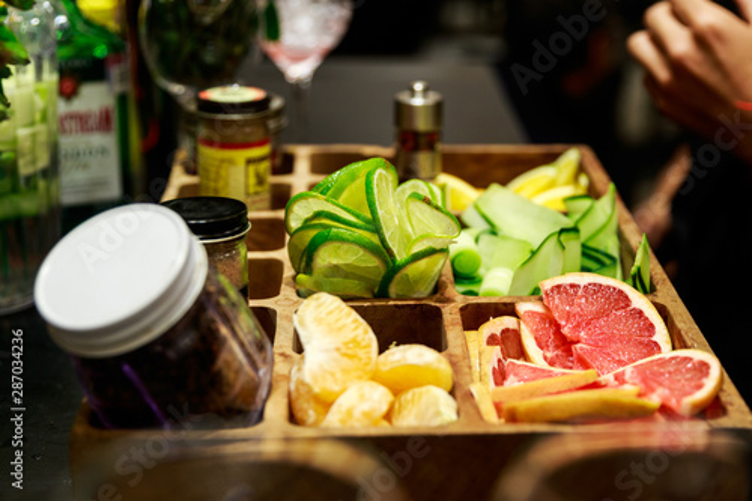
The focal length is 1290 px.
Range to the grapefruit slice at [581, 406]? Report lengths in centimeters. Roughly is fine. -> 58
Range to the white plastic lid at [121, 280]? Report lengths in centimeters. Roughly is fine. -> 54
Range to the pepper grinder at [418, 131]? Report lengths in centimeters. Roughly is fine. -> 91
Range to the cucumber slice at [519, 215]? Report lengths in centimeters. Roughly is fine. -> 84
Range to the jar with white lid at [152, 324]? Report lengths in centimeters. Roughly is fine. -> 53
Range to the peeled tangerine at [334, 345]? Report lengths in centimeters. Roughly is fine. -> 61
